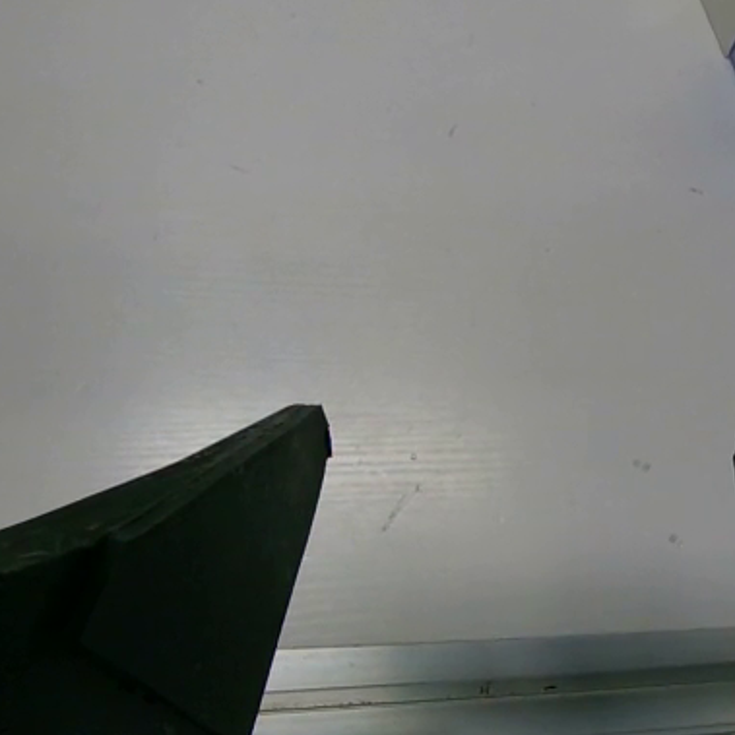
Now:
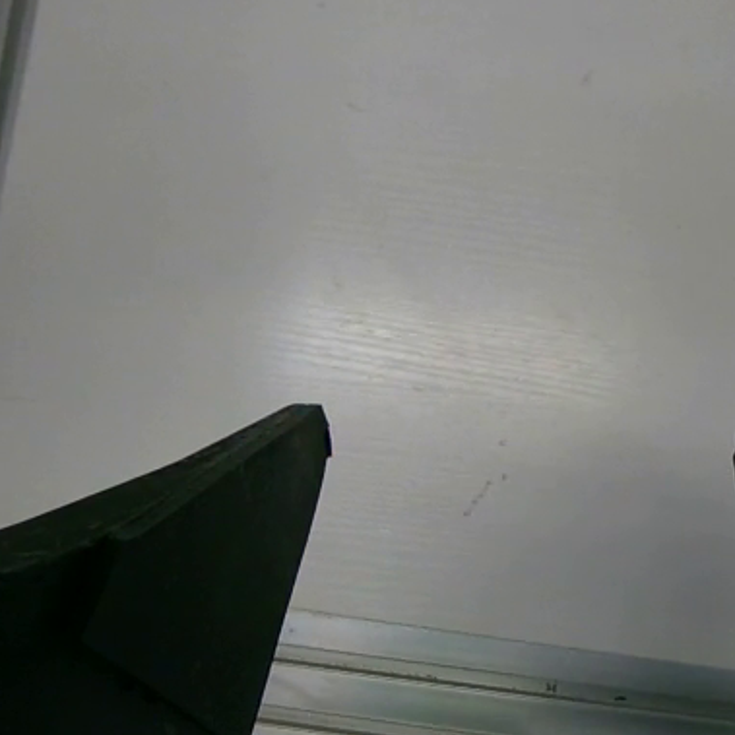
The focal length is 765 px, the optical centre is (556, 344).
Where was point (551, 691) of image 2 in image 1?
[485, 693]
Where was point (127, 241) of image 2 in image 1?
[6, 309]
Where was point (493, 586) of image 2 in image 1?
[418, 597]
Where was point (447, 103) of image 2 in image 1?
[326, 159]
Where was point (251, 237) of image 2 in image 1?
[141, 294]
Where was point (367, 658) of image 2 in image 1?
[297, 692]
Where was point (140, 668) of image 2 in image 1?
on the gripper
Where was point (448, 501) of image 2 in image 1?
[365, 521]
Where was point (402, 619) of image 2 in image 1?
[330, 645]
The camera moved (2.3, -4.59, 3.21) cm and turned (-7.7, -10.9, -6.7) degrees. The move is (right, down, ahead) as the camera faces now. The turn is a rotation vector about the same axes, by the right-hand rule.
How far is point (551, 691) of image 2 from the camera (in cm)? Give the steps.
Match in image 1: (485, 693)
Lens distortion: small
Without the rotation = (485, 693) rotated by (7.7, 10.9, 6.7) degrees = (598, 573)
Disparity in y = 573 - 691 = -118 px
Pixels from centre = 573 - 344 = 229 px
Depth = (focal length * move down - pixels from centre * move ahead) / disparity = (765 * (-4.59) - 229 * 3.21) / (-118) = (-3511.35 - 735.09) / (-118) = -4246.44 / (-118) = 36.0 cm
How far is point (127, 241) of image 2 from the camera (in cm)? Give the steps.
Match in image 1: (6, 309)
Lens distortion: too large to triangulate
Depth by eye: about 37.5 cm
